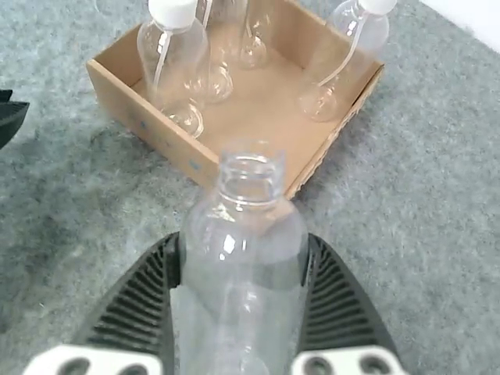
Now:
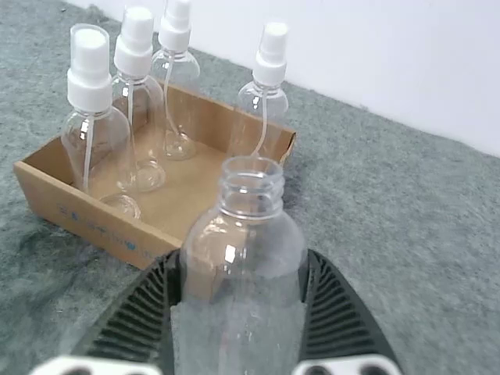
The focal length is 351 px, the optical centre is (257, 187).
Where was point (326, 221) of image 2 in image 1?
[388, 166]
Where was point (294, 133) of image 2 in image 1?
[382, 65]
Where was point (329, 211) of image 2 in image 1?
[394, 155]
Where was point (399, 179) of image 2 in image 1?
[482, 130]
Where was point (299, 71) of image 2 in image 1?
out of view
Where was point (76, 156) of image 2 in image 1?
[149, 70]
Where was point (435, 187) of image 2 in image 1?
out of view
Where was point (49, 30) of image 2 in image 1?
out of view
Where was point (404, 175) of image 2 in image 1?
[488, 126]
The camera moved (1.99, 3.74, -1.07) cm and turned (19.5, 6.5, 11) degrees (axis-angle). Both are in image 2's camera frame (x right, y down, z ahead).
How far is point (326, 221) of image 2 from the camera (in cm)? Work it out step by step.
Same point in image 1: (388, 166)
Lens distortion: small
Corrected for the turn = (388, 166) rotated by (-19.5, -6.5, -11) degrees = (352, 265)
Shift in y = 265 − 221 = 44 px
Pixels from centre = 265 − 187 = 78 px
Depth = (focal length × move down − pixels from centre × move ahead) / shift = (351 × 3.74 − 78 × (-1.07)) / 44 = (1312.74 − (-83.46)) / 44 = 1396.2 / 44 = 31.7 cm
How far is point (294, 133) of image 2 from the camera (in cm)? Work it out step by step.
Same point in image 1: (382, 65)
Lens distortion: small
Corrected for the turn = (382, 65) rotated by (-19.5, -6.5, -11) degrees = (320, 174)
Shift in y = 174 − 133 = 41 px
Pixels from centre = 174 − 187 = -13 px
Depth = (focal length × move down − pixels from centre × move ahead) / shift = (351 × 3.74 − (-13) × (-1.07)) / 41 = (1312.74 − 13.91) / 41 = 1298.83 / 41 = 31.7 cm
